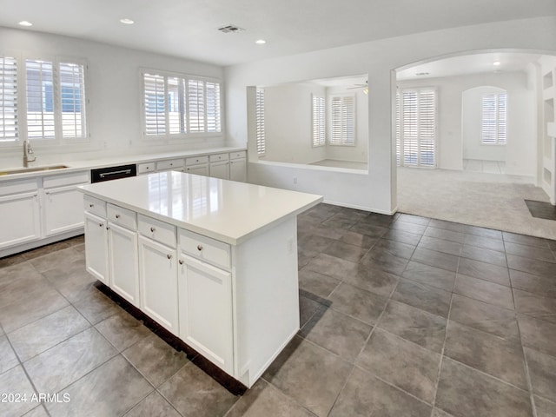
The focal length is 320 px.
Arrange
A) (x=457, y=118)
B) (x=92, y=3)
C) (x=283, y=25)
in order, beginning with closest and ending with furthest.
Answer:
(x=92, y=3) < (x=283, y=25) < (x=457, y=118)

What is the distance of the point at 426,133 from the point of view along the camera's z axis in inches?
376

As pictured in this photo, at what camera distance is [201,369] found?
6.26 feet

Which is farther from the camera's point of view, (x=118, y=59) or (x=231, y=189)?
(x=118, y=59)

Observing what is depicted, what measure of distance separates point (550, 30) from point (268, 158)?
596 centimetres

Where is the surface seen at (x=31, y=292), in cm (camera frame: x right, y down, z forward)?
(-219, 75, 282)

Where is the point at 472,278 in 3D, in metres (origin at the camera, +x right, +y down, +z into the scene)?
(1.85, 0.67, 3.02)

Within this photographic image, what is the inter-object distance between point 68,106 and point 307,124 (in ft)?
22.7

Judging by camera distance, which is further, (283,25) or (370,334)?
(283,25)

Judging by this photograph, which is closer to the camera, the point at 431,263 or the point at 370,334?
the point at 370,334

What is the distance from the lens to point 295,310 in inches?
86.7

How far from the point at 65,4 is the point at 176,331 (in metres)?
3.45

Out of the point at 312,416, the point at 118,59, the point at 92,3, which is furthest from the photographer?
the point at 118,59

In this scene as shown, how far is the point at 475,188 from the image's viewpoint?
6.88m

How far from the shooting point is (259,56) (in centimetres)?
575

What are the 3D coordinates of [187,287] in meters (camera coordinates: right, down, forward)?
(-0.54, 0.47, 1.89)

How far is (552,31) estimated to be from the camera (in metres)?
3.60

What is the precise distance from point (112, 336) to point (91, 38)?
4196 mm

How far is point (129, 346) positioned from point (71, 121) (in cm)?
369

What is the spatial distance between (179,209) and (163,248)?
260mm

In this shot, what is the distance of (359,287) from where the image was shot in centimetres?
288

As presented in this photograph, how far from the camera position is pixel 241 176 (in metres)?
6.69

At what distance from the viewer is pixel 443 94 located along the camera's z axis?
9.18 metres
